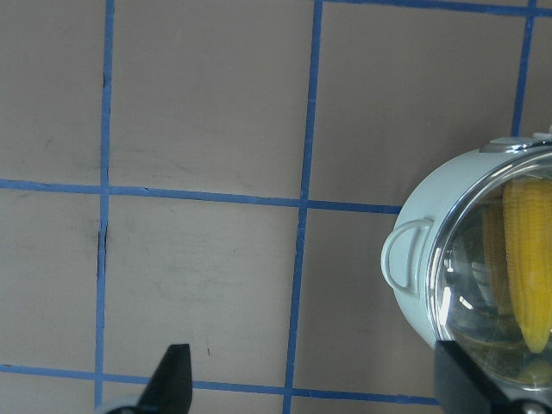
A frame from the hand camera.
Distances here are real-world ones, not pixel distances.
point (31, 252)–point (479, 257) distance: 530 mm
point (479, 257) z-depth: 443 mm
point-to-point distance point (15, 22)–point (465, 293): 601 mm
